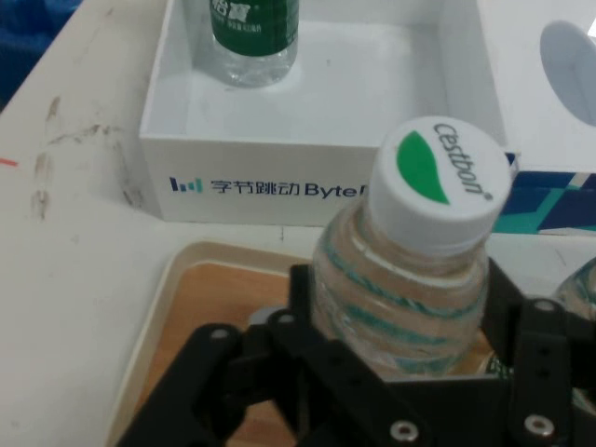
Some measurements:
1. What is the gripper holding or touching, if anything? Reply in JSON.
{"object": "clear bottle with a white cap"}
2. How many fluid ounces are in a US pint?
There are 16 US fluid ounces in a US pint.
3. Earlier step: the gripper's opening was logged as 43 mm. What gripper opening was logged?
The logged gripper opening was 43 mm.
4. In terms of depth, which comes first from the camera: the spot at pixel (361, 271) or the spot at pixel (182, 277)? Reply in plain English.
Closer: the spot at pixel (361, 271)
5. Need the farther of the bottle at (410, 280) and the tray at (206, 308) from the camera. Reply in plain English.
The tray is the farther one.
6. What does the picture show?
A black gripper at a clear, white-capped bottle, with an open white box behind it on a white table.
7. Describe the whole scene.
A black gripper is around a clear bottle with a white cap, above a brown tray with a pale rim on a scuffed white table. Behind it is an open white box with another bottle standing inside. Part of another bottle shows at the right edge, and a box with blue and teal sides is behind it.
